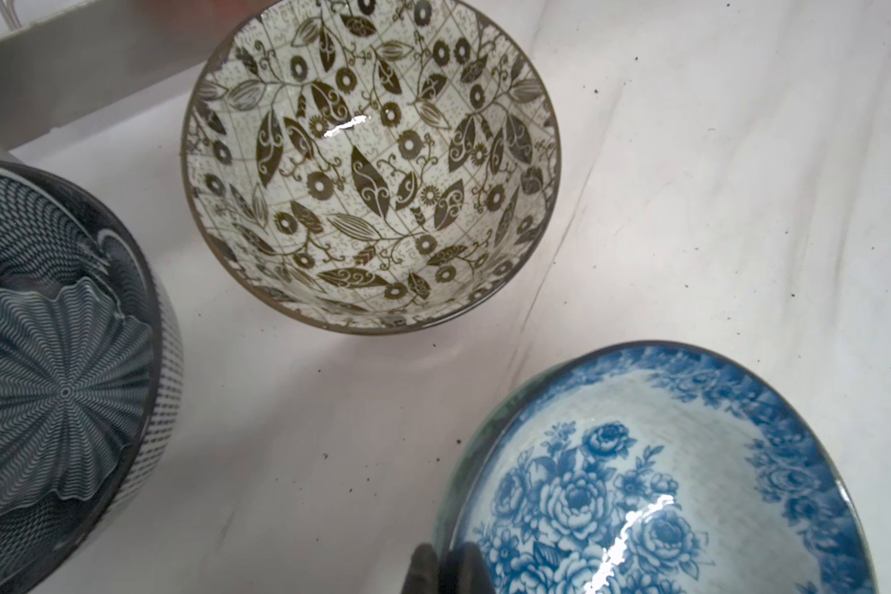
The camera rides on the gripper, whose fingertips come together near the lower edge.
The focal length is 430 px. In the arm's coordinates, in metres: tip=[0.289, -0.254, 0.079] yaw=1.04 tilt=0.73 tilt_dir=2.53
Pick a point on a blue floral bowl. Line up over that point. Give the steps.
Blue floral bowl: at (651, 503)
Where the gripper would land: (430, 522)
Offset right in the image ≈ 0.072 m
Offset up in the image ≈ 0.009 m
Image right, in the arm's axes = (cos(yaw), sin(yaw)) = (cos(1.04), sin(1.04)) = (0.506, 0.862)
Image up, in the arm's axes = (-sin(yaw), cos(yaw)) = (-0.862, 0.506)
Move = offset right * image right + offset up * image up = 0.072 * (0.506, 0.862) + 0.009 * (-0.862, 0.506) = (0.029, 0.067) m
New position = tip + move = (0.289, -0.254) + (0.029, 0.067) = (0.318, -0.187) m
Length of the move = sqrt(0.029^2 + 0.067^2) = 0.073 m
Lined up to begin with (within 0.02 m)? 0.073 >= 0.02, so no
